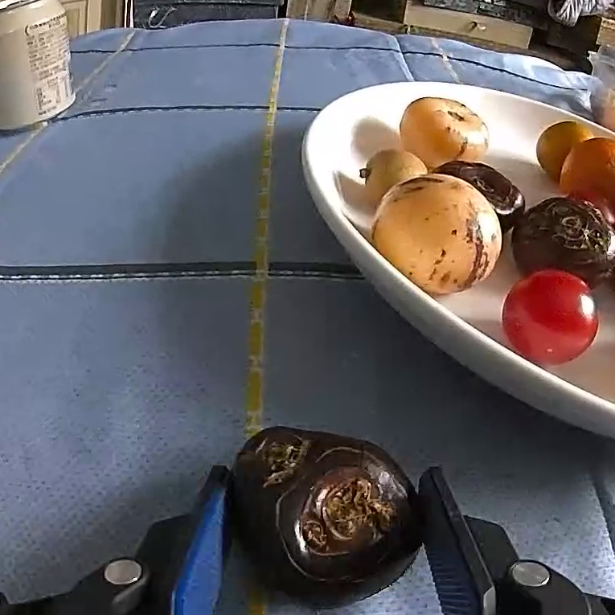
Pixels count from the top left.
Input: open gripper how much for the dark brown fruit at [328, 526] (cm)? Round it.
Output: 4 centimetres
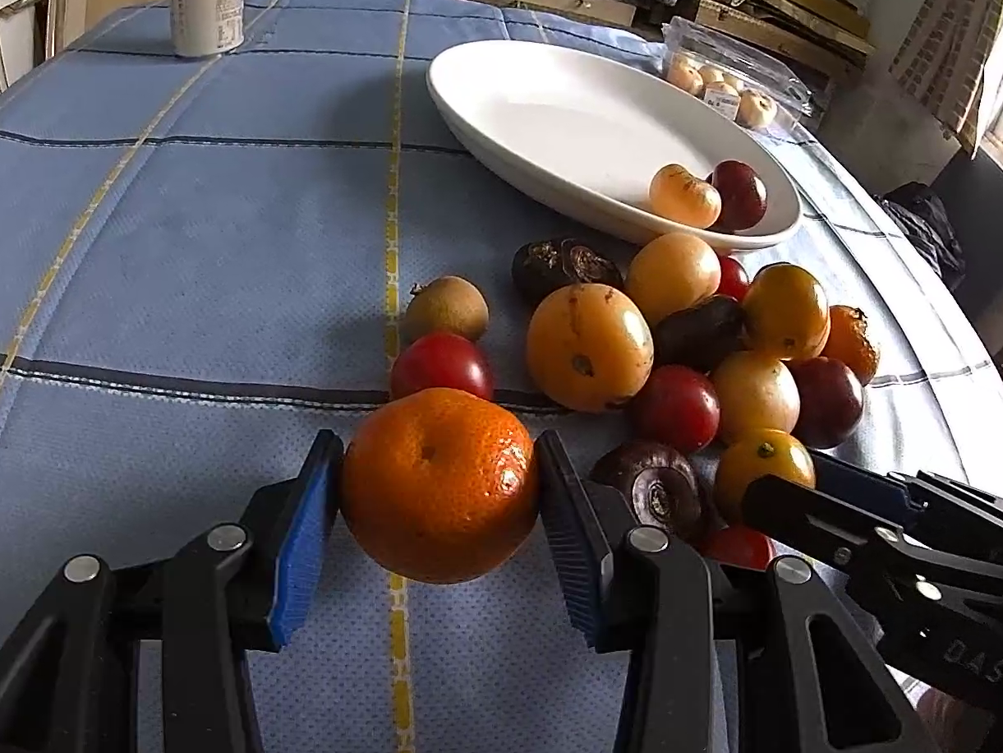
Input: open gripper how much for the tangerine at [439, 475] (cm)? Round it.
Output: 4 centimetres
